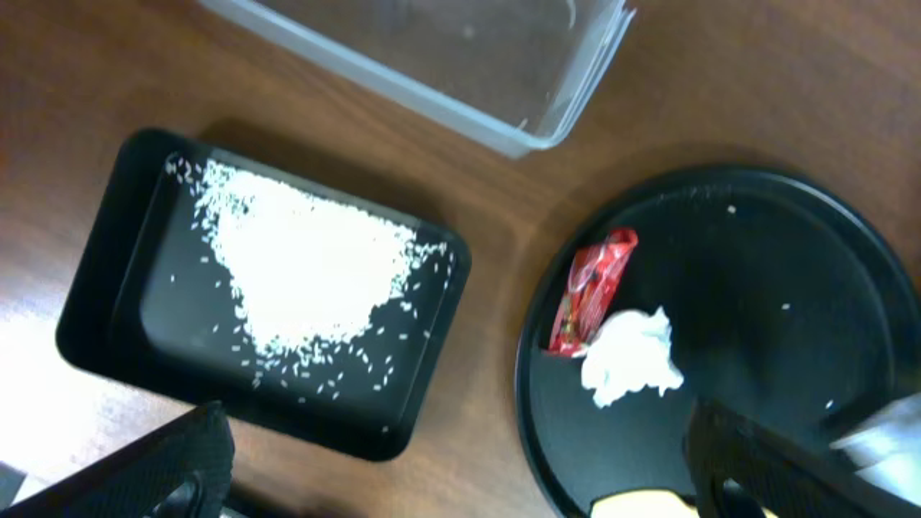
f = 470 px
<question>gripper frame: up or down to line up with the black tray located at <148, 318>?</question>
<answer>down</answer>
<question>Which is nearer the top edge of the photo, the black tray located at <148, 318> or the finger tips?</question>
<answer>the black tray located at <148, 318></answer>
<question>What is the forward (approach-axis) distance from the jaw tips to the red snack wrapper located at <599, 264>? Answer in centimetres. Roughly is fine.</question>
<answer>about 25cm</answer>
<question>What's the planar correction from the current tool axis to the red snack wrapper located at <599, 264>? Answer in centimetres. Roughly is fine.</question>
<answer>11cm to the right / 9cm down</answer>
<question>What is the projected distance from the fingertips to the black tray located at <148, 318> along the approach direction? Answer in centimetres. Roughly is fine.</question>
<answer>about 24cm</answer>
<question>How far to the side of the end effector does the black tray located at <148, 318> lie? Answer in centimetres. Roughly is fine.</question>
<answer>25cm to the left</answer>
